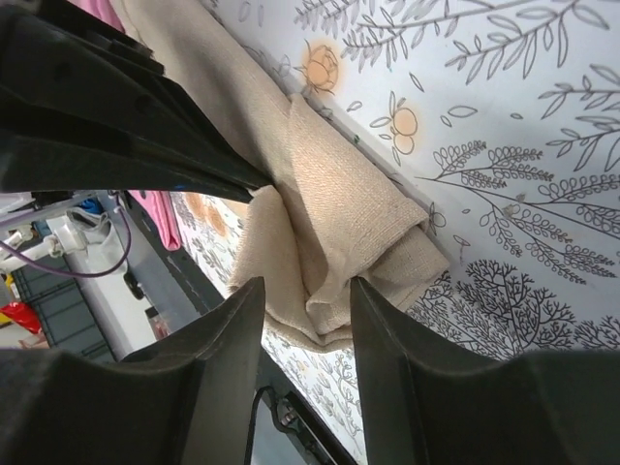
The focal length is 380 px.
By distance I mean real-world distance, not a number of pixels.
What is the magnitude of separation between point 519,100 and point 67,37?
13.4cm

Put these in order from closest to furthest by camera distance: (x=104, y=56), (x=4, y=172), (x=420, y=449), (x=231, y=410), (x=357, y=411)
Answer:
(x=420, y=449) → (x=231, y=410) → (x=4, y=172) → (x=104, y=56) → (x=357, y=411)

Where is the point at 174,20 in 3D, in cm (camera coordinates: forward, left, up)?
(21.4, 7.7, 12.2)

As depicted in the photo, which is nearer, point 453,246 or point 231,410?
point 231,410

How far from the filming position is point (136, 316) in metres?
2.40

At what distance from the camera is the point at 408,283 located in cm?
14.7

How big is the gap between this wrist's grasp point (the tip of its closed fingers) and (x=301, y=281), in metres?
0.04

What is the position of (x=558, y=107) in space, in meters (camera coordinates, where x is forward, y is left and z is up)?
(0.093, -0.061, 0.032)

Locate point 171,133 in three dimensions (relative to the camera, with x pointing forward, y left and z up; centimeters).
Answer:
(16.1, 5.9, 4.4)

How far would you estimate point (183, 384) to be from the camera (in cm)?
5.5

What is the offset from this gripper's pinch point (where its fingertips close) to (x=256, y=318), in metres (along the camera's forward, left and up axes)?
(-0.029, 0.016, -0.007)

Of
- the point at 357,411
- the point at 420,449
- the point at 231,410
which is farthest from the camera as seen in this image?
the point at 357,411

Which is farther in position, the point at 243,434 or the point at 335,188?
the point at 335,188

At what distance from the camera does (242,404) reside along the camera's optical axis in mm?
99

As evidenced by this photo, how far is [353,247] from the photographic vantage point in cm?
14.5

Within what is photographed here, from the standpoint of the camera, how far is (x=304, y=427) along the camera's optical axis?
37.1 centimetres

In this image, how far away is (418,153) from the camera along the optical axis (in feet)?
0.43

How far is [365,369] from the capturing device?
0.10 metres

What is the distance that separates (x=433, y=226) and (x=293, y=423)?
0.32 metres

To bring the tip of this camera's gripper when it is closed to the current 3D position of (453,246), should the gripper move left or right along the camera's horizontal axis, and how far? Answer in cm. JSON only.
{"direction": "right", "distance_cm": 5.3}

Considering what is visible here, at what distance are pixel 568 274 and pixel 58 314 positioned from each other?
3.21 meters

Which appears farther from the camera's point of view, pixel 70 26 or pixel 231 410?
pixel 70 26

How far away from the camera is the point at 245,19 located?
17.7 centimetres

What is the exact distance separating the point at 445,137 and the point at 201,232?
289mm

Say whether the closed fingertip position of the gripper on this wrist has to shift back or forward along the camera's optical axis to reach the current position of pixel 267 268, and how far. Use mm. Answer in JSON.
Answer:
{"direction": "forward", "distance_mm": 19}

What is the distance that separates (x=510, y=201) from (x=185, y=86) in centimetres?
20.4

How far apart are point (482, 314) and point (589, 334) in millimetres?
34
